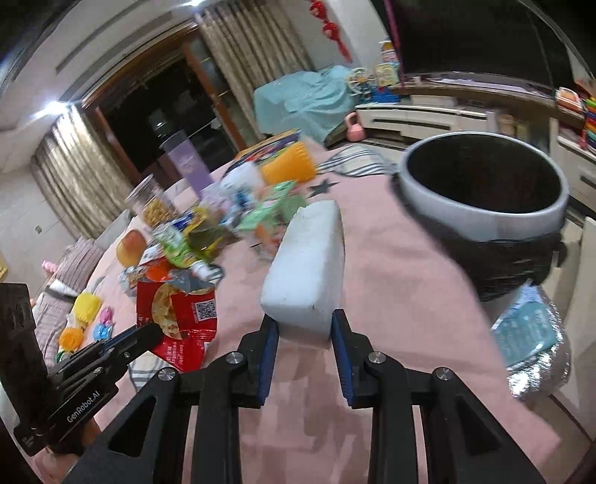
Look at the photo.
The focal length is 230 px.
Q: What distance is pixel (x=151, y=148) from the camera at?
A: 104 inches
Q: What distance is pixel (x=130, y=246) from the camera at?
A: 17 inches
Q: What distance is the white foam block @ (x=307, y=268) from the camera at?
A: 4 inches
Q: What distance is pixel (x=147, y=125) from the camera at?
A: 95 inches
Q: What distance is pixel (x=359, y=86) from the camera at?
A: 57 inches
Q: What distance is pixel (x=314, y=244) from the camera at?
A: 5 inches
